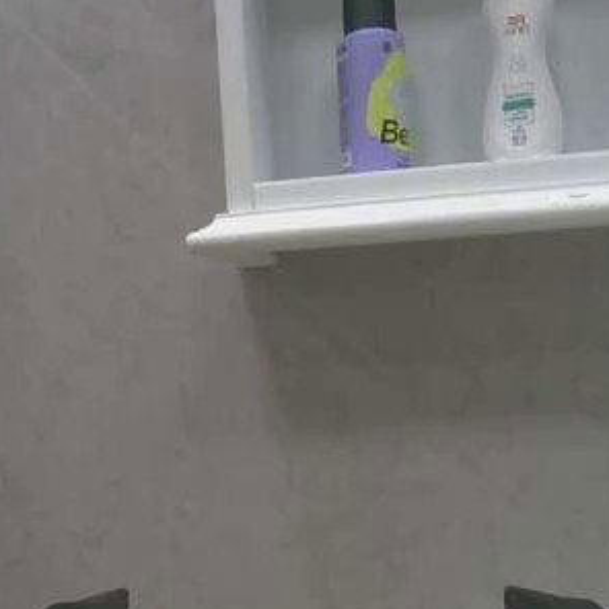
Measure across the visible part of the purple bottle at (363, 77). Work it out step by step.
Real size ≈ 4.2 cm
Edges: (338, 79), (406, 76)
Size in the image = √((406 - 338)² + (79 - 76)²) = 68 px
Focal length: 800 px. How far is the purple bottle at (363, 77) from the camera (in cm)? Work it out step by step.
Distance = focal length · real size / size in the image = 800 · 4.2 / 68 = 49.4 cm
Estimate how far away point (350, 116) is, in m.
0.500
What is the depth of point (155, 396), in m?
0.605
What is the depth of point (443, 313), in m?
0.560
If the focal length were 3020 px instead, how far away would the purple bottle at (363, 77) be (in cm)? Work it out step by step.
Distance = focal length · real size / size in the image = 3020 · 4.2 / 68 = 186.5 cm
